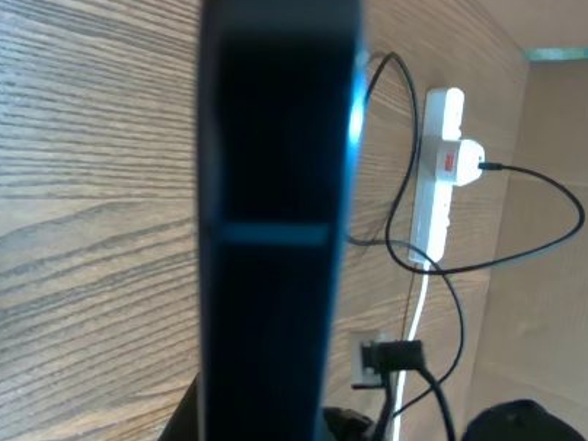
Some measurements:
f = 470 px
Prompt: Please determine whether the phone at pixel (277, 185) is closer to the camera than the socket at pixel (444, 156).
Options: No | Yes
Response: Yes

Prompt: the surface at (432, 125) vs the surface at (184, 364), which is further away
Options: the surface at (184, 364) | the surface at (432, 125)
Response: the surface at (432, 125)

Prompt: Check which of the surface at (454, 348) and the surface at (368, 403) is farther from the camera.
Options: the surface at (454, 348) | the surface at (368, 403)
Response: the surface at (454, 348)

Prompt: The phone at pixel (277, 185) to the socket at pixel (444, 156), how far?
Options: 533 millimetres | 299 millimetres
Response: 533 millimetres

